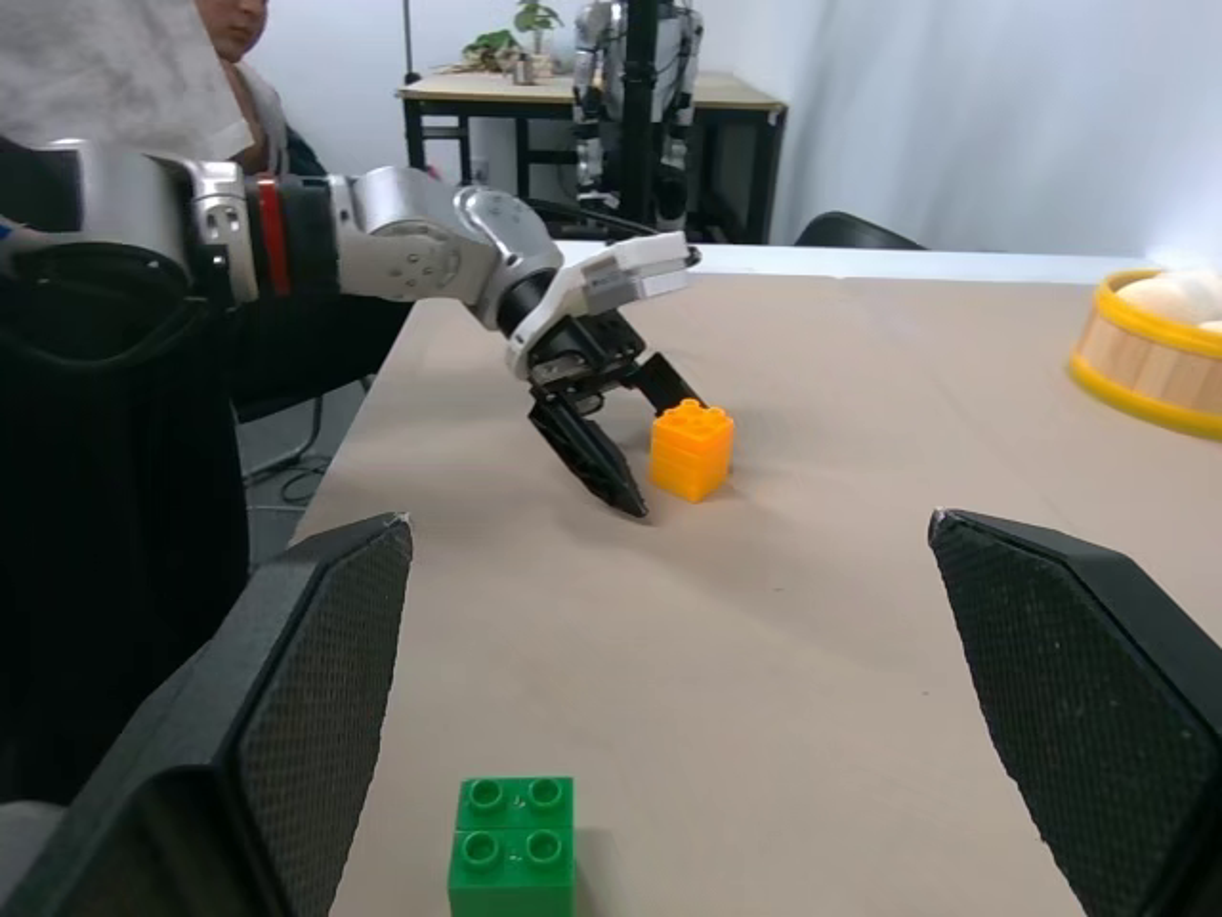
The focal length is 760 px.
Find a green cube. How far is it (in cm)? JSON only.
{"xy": [512, 845], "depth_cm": 18.5}
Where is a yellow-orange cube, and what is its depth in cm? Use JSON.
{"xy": [692, 447], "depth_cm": 36.8}
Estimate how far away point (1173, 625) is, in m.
0.067
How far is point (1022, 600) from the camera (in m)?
0.082
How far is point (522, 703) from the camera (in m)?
0.265
